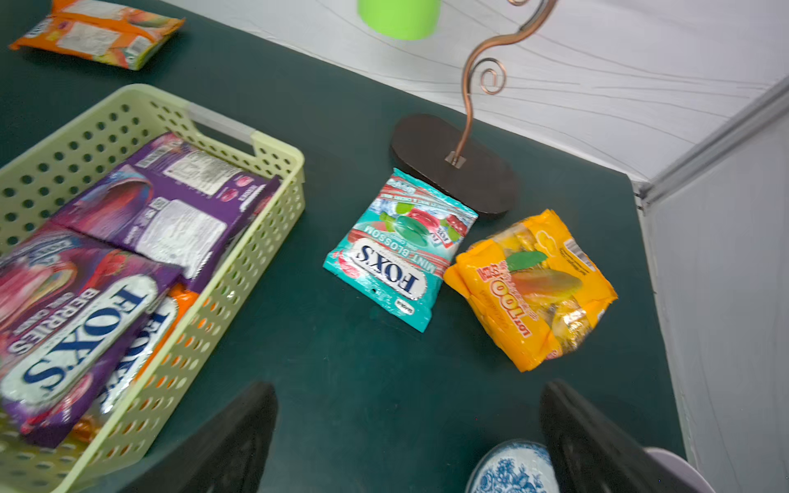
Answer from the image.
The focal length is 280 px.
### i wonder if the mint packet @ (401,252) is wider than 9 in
no

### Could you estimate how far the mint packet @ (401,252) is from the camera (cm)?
34.7 cm

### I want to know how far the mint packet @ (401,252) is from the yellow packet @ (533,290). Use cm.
16.0 cm

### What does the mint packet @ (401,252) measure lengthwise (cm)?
17.6 cm

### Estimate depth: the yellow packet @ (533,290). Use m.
0.321 m

